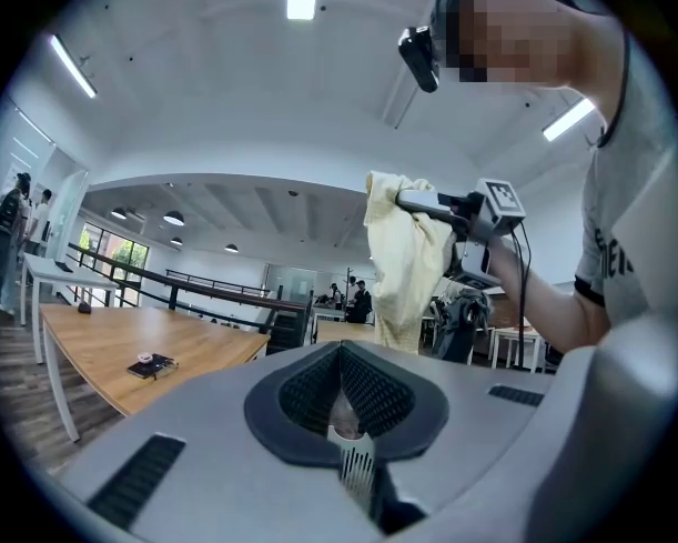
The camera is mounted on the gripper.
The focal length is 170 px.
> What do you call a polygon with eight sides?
An octagon
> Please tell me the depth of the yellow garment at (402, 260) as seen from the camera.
Its depth is about 0.6 ft.
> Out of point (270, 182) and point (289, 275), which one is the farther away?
It's point (289, 275).
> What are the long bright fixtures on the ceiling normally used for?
Lighting the room
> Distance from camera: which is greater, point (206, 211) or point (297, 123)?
Point (206, 211) is further away.
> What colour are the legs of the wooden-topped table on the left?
White
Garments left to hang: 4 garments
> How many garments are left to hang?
4 garments
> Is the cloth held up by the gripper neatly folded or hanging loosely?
Hanging loosely
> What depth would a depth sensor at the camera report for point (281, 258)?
Estimated at 16.2 ft.
